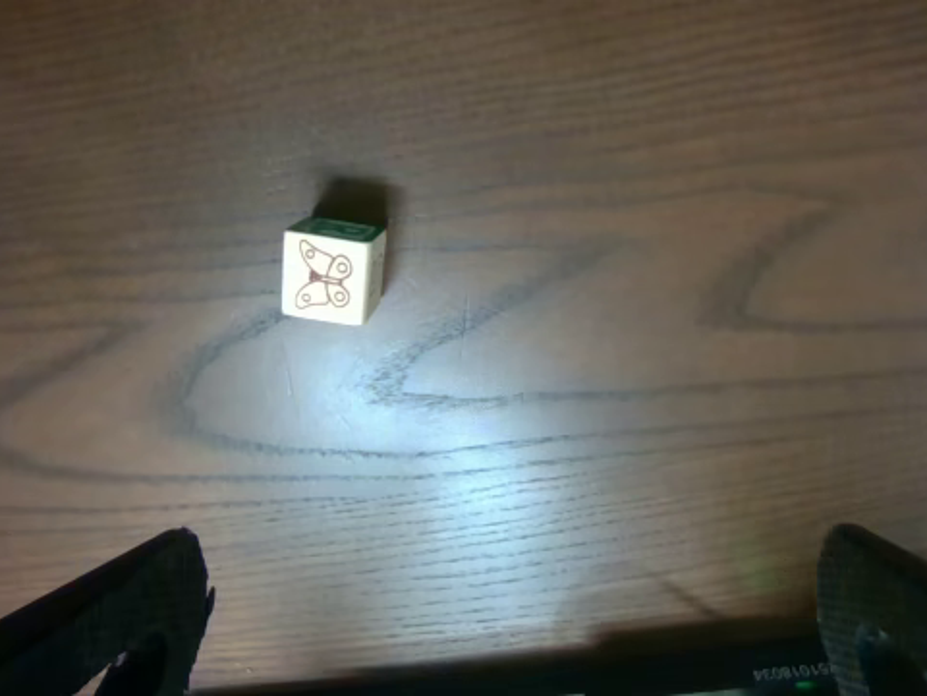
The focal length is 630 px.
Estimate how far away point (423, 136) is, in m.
0.227
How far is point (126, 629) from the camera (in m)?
0.076
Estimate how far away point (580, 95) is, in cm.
22.0
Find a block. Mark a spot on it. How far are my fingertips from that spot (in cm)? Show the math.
Where the fingertips would meet: at (500, 575), depth: about 9.5 cm
Block: at (335, 248), depth: about 21.2 cm
Ahead = object depth - fingertip depth = 21.2 - 9.5 = 11.7 cm
Right of the fingertips: about -5.6 cm
Down from the fingertips: about -6.7 cm
Straight-line distance = sqrt(ahead^2 + right^2 + down^2) = sqrt(11.7^2 + (-5.6)^2 + (-6.7)^2) = 14.6 cm
